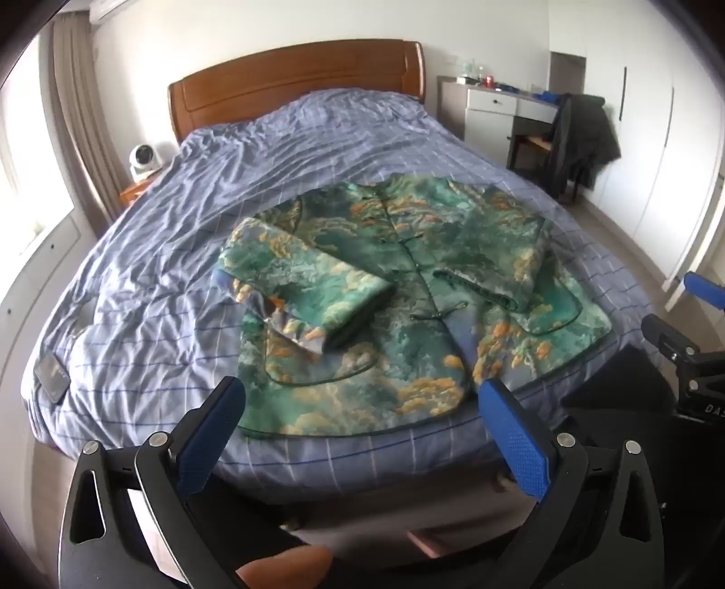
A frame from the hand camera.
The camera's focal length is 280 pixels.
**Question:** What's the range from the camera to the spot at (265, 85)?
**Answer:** 1.390m.

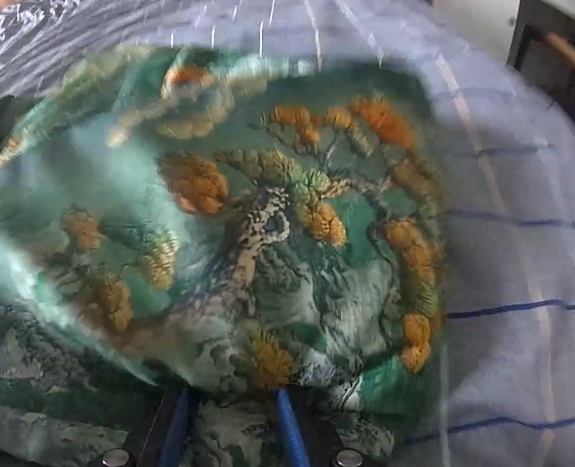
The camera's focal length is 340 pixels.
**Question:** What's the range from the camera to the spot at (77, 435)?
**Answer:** 0.075m.

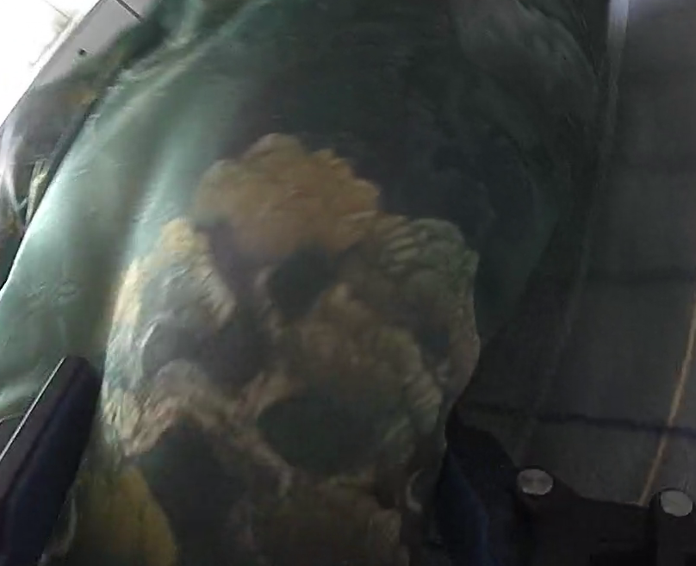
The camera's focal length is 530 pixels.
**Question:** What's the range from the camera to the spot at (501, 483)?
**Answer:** 0.081m.

